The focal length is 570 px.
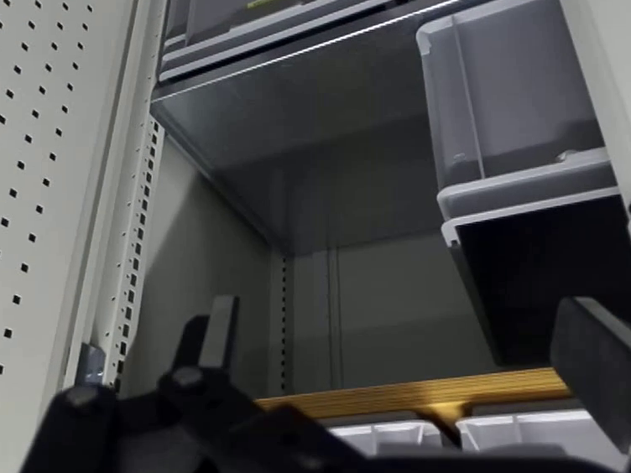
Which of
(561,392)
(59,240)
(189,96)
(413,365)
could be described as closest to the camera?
(561,392)

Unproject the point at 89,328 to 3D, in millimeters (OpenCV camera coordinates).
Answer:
(-292, 119, 723)

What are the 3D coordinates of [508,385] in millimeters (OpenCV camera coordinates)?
(171, 133, 521)

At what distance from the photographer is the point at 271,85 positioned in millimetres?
923

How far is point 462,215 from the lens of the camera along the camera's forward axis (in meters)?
0.656

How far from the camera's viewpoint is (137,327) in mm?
790

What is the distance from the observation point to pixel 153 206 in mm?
930

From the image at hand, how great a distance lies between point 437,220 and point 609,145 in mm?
736

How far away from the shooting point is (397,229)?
1327 mm

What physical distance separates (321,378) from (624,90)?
0.872 m

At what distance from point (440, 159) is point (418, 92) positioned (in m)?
0.270

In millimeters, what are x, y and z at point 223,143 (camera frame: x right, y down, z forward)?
(-169, -169, 1046)

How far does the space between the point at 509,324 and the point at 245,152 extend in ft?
1.794

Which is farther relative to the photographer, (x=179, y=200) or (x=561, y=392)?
(x=179, y=200)

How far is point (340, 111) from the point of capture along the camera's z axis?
3.209ft

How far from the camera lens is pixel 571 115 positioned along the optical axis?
661 millimetres

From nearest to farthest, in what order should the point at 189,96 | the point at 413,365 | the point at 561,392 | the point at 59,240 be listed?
the point at 561,392
the point at 59,240
the point at 189,96
the point at 413,365

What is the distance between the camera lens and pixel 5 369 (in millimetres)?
579

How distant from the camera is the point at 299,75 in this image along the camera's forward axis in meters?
0.907

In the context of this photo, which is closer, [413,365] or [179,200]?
[179,200]

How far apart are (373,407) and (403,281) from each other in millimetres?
769

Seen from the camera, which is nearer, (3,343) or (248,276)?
(3,343)

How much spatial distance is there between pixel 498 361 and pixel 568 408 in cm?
61.3
